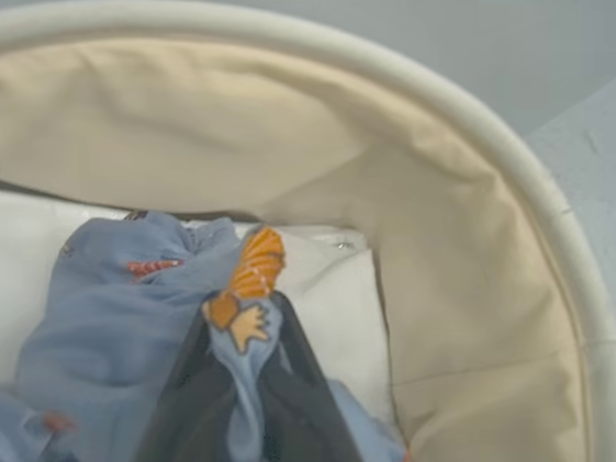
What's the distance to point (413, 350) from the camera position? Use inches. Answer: 11.2
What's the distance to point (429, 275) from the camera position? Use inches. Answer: 10.7
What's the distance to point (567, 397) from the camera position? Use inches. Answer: 8.4
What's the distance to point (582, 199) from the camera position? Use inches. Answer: 25.2
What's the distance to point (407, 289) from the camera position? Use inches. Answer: 11.3
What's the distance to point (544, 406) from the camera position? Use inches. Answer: 8.7
